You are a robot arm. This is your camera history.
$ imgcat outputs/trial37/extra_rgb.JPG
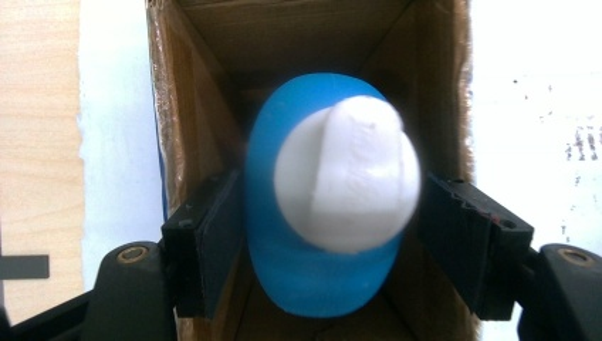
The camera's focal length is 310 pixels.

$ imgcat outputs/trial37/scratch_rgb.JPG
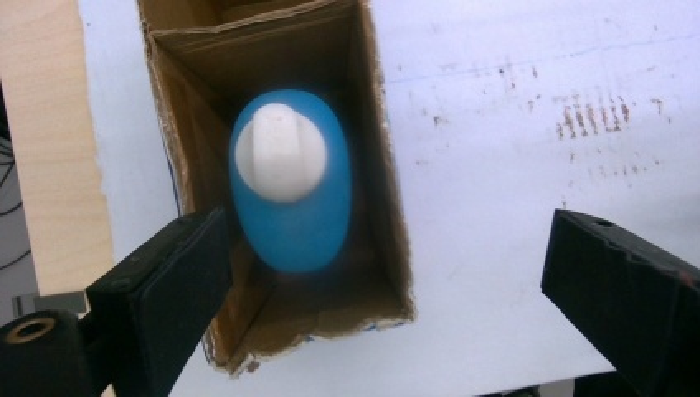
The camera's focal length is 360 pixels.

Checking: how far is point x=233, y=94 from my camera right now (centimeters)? ~24.6 centimetres
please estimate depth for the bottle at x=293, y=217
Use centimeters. ~14.8 centimetres
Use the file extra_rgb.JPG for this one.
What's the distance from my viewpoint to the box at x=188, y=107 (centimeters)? ~10.7 centimetres
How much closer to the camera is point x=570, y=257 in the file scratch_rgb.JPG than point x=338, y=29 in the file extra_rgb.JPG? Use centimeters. 5.8 centimetres
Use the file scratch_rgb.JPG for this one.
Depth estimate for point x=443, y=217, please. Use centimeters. ~32.9 centimetres
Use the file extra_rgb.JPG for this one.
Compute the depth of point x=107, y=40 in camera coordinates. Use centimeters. ~25.9 centimetres
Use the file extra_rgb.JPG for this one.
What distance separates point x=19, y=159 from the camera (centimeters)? ~26.9 centimetres
